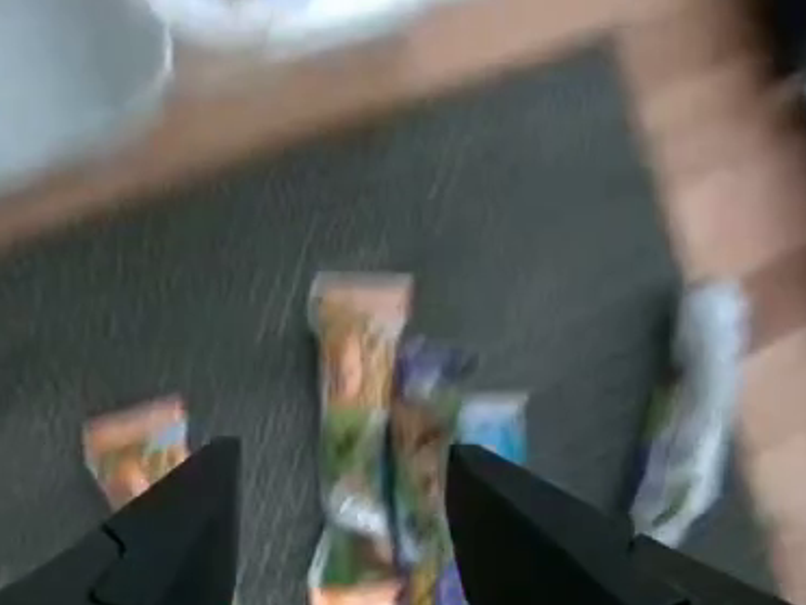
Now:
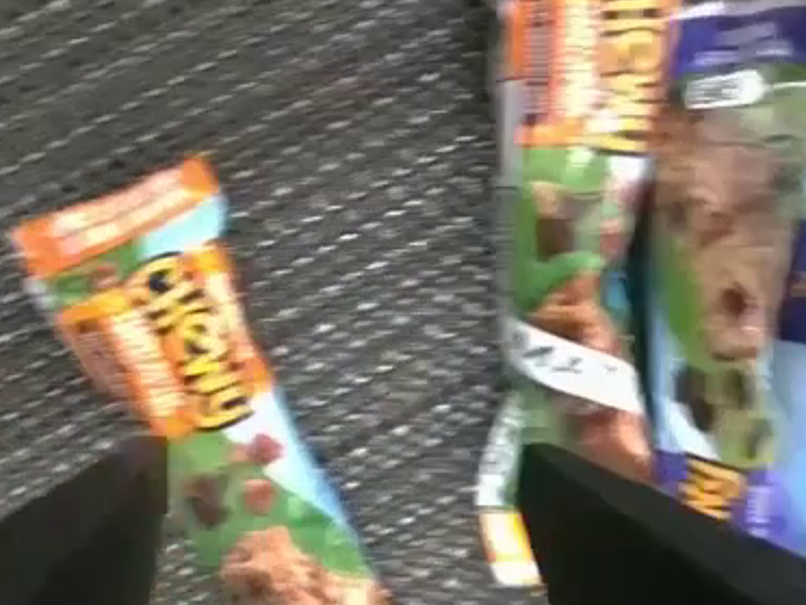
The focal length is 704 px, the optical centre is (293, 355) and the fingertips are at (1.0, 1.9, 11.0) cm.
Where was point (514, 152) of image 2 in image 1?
[325, 407]
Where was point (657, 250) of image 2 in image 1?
[395, 456]
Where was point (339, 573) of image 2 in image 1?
out of view
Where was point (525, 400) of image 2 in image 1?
[330, 529]
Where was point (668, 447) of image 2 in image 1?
[402, 558]
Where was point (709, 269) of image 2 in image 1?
[416, 466]
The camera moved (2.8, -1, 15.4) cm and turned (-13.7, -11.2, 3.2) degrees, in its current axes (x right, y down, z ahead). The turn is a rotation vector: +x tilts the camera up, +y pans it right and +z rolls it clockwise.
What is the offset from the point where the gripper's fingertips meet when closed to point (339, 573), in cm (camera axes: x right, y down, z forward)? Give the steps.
In image 1: out of view, so can't triangulate
Depth by eye ≈ 15.9 cm
Right of the camera = (x − centre x) × depth / focal length = (339 − 293) × 15.9 / 704 = 1.0 cm
Down from the camera = (y − centre y) × depth / focal length = (573 − 355) × 15.9 / 704 = 4.9 cm
Offset = (right, down, depth) − fingertips = (1.0, 4.9, 15.9) − (1.0, 1.9, 11.0) = (0.0, 3.0, 4.9) cm
Would the fingertips close on that exact spot? no
